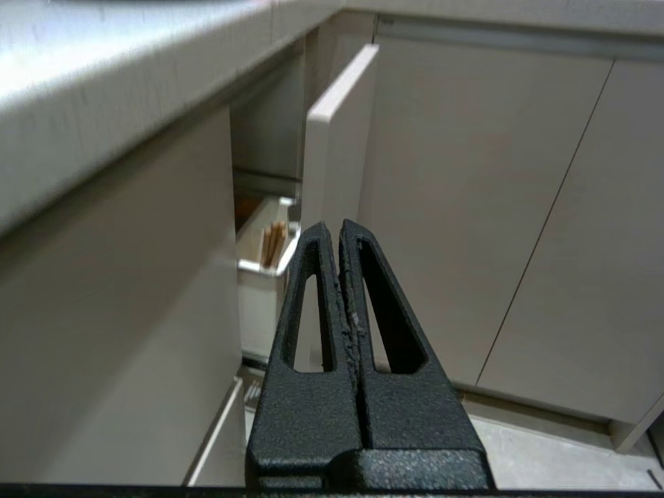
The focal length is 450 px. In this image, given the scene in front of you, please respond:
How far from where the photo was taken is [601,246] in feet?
2.501

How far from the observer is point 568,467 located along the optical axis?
3.156ft

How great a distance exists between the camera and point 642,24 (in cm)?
56.9

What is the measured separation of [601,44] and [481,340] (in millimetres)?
556

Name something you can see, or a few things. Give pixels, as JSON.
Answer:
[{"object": "utensil cup", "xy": [272, 246]}]

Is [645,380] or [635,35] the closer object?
[635,35]

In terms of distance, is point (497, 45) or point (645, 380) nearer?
point (497, 45)

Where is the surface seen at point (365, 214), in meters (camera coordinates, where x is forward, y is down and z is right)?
(0.823, -0.061, 0.057)

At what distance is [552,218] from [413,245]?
226 millimetres

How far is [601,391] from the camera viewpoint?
3.060ft

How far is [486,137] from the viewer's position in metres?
0.701

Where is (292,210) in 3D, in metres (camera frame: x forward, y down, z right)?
(0.645, -0.055, -0.059)

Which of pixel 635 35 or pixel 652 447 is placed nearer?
pixel 635 35

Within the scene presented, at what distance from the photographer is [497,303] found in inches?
34.34

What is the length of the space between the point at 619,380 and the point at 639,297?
20.5 cm

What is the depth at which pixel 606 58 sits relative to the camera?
2.010 feet

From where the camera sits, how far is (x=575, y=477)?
3.109 feet

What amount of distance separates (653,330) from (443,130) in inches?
20.38
